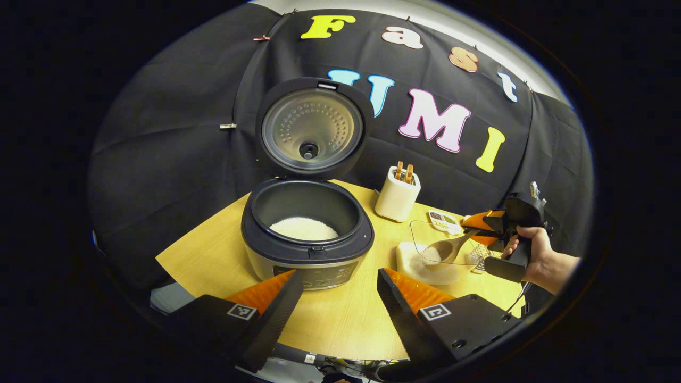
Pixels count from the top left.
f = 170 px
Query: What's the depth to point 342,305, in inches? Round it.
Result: 11 inches, roughly.
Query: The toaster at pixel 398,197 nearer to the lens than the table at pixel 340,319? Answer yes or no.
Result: no
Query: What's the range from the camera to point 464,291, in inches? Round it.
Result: It's 12 inches away.
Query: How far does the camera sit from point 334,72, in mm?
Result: About 654 millimeters.
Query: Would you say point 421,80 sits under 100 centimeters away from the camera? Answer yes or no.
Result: yes
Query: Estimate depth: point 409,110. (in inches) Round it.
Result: 27 inches from the camera.
